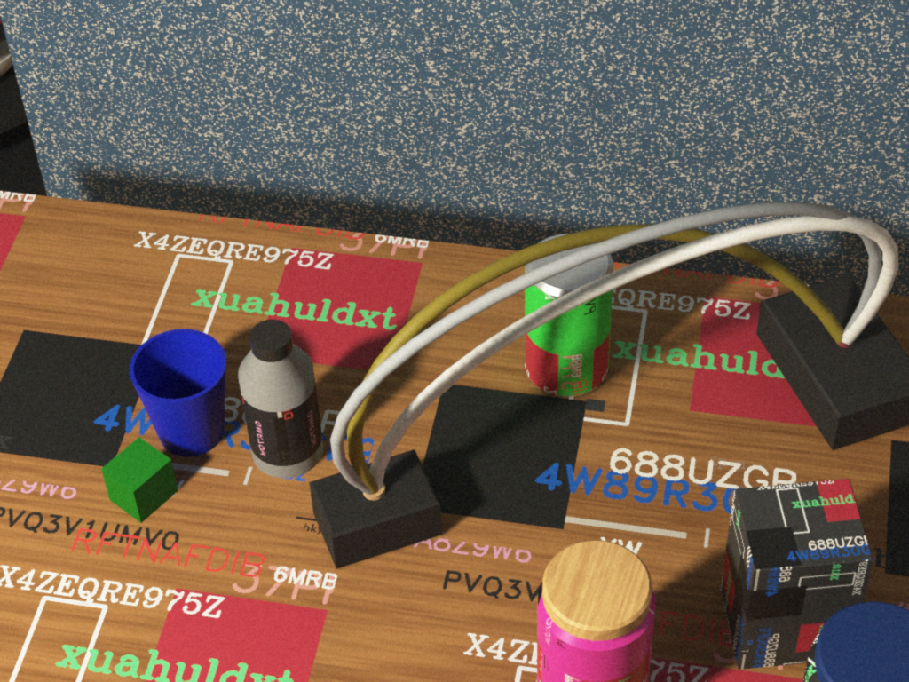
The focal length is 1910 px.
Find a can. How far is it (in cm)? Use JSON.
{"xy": [572, 336], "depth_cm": 143.9}
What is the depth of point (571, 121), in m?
1.846
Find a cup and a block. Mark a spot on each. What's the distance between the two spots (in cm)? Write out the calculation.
Cup: at (179, 377), depth ≈ 147.6 cm
Block: at (139, 479), depth ≈ 140.5 cm
Offset across the image ≈ 7.6 cm
Depth offset = 147.6 − 140.5 = 7.1 cm
Straight-line distance = √(offset across the image² + depth offset²) = √(7.6² + 7.1²) = 10.4 cm
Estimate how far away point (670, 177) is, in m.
1.876
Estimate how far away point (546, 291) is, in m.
1.411
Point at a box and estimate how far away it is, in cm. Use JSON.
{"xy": [791, 567], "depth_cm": 124.1}
